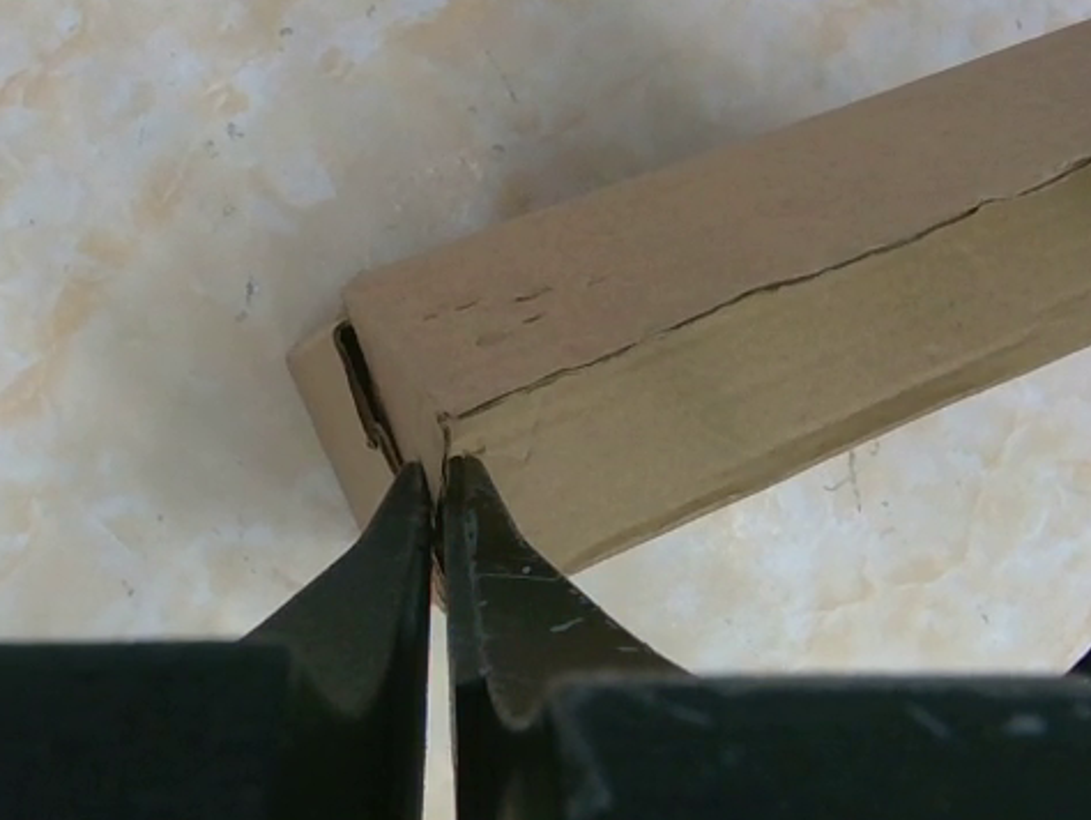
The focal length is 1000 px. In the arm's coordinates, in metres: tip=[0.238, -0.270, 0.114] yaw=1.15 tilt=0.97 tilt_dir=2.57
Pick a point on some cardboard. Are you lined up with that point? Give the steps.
Cardboard: at (560, 369)
Going straight down, the gripper lands at: (356, 462)
Gap right in the image ≈ 0.011 m
Gap up in the image ≈ 0.016 m
Image right, in the arm's axes = (cos(yaw), sin(yaw)) = (cos(1.15), sin(1.15)) = (0.408, 0.913)
Image up, in the arm's axes = (-sin(yaw), cos(yaw)) = (-0.913, 0.408)
Move = gap right × image right + gap up × image up = 0.011 × (0.408, 0.913) + 0.016 × (-0.913, 0.408) = (-0.010, 0.017) m
New position = tip + move = (0.238, -0.270) + (-0.010, 0.017) = (0.228, -0.253) m
Length of the move = √((-0.010)² + 0.017²) = 0.01972 m
Lined up (within 0.02 m)? 0.01972 < 0.02, so yes
